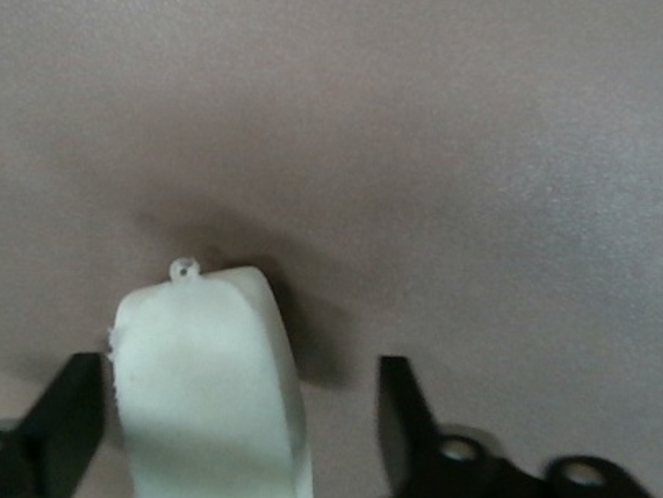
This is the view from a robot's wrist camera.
The distance separating the bun at (211, 423) from the fingertips is 4 centimetres.
